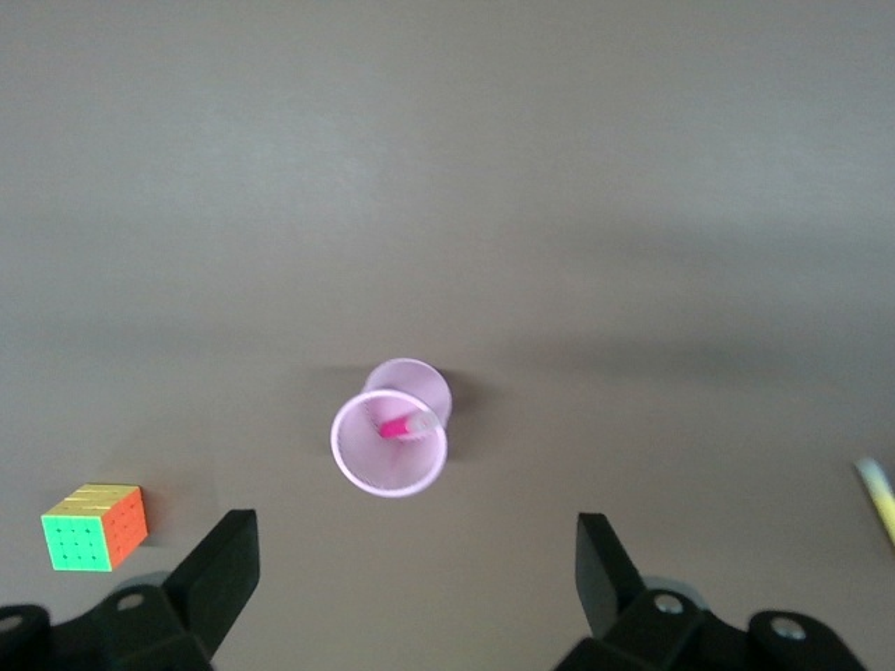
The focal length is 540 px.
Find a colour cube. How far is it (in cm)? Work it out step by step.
Location: (92, 526)
Opposite edges: (89, 484), (101, 572)
Size in the image = sqrt((101 - 89)^2 + (572 - 484)^2) = 89 px
Real size ≈ 9.0 cm
Distance = focal length * real size / size in the image = 540 * 9.0 / 89 = 54.6 cm
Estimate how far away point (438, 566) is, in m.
0.556
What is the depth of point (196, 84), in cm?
45.3
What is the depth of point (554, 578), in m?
0.550
